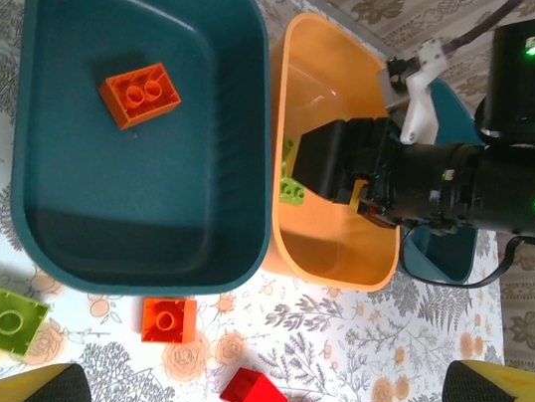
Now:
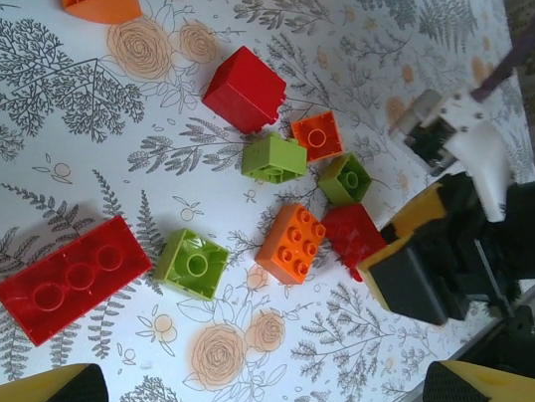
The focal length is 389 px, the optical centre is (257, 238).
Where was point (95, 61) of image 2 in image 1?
[149, 370]
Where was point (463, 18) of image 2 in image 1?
[460, 299]
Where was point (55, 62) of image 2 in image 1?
[121, 373]
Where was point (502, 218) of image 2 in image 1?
out of view
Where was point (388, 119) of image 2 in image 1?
[372, 399]
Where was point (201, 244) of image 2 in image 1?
out of view
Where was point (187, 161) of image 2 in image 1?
out of view
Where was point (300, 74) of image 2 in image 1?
[305, 365]
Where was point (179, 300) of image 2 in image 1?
out of view
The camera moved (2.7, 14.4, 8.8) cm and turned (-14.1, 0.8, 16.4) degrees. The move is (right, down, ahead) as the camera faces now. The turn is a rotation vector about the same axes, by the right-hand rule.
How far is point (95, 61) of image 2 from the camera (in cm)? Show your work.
In image 1: (149, 370)
Lens distortion: small
Without the rotation = (149, 370) rotated by (14.1, -0.8, -16.4) degrees = (176, 295)
Shift in y = 295 - 61 = 234 px
Pixels from centre = 295 - 238 = 57 px
Depth = (focal length * move down - pixels from centre * move ahead) / shift = (389 * 14.4 - 57 * 8.8) / 234 = (5601.6 - 501.6) / 234 = 5100 / 234 = 21.8 cm
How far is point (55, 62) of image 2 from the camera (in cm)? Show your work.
In image 1: (121, 373)
Lens distortion: small
Without the rotation = (121, 373) rotated by (14.1, -0.8, -16.4) degrees = (152, 305)
Shift in y = 305 - 62 = 243 px
Pixels from centre = 305 - 238 = 67 px
Depth = (focal length * move down - pixels from centre * move ahead) / shift = (389 * 14.4 - 67 * 8.8) / 243 = (5601.6 - 589.6) / 243 = 5012 / 243 = 20.6 cm
